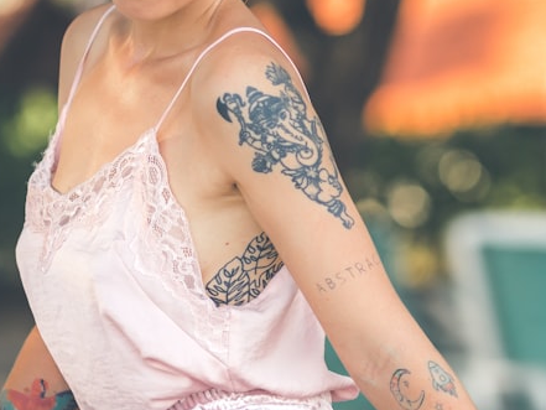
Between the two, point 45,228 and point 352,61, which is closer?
point 45,228

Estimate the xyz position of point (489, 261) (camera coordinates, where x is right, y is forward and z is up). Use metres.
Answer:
(0.88, 6.17, -0.23)

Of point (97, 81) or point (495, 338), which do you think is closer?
point (97, 81)

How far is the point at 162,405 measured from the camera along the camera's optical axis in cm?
206

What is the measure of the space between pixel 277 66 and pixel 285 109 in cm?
7

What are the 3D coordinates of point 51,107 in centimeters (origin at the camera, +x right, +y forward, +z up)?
(-184, 1248, 81)

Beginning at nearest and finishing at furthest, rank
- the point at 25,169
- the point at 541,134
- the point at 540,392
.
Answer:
1. the point at 540,392
2. the point at 25,169
3. the point at 541,134

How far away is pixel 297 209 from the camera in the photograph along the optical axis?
1.95 metres

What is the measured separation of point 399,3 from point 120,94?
3812mm

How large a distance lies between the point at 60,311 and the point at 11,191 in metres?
9.30

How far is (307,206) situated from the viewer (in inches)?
77.0

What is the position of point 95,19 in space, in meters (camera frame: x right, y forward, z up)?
(-0.29, 2.43, 0.30)

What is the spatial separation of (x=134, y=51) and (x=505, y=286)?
165 inches

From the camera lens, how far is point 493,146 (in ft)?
39.5

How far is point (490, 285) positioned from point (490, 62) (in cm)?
1002

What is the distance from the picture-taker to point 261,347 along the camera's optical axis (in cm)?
205

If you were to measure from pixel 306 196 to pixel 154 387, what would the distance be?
336mm

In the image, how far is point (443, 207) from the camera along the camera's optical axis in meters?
11.7

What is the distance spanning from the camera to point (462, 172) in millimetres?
11893

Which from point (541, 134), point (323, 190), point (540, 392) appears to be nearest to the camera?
point (323, 190)

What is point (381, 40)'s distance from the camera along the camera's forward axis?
19.2 feet

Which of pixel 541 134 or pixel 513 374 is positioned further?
pixel 541 134

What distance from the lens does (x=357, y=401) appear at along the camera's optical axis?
506 centimetres
